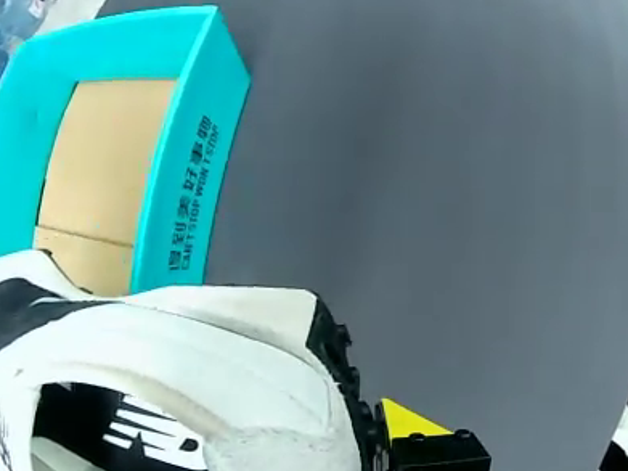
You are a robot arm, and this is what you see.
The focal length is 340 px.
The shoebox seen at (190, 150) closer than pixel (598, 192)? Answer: yes
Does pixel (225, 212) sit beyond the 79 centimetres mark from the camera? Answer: no
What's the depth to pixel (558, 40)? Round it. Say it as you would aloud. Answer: thirty-five centimetres
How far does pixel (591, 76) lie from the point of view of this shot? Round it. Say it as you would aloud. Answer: thirty-five centimetres
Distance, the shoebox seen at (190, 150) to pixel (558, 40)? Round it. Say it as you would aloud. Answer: fifty-two centimetres
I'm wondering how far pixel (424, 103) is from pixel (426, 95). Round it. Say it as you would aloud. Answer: one centimetre
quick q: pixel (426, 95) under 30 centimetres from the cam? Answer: no
